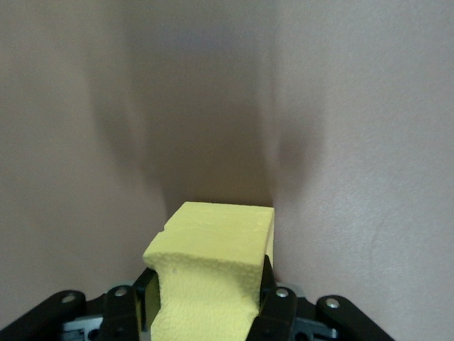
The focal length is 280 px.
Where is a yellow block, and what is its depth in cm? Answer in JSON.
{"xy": [207, 255], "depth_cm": 13.0}
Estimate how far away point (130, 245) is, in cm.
21.1
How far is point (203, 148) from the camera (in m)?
0.176
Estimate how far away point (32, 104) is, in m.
0.195
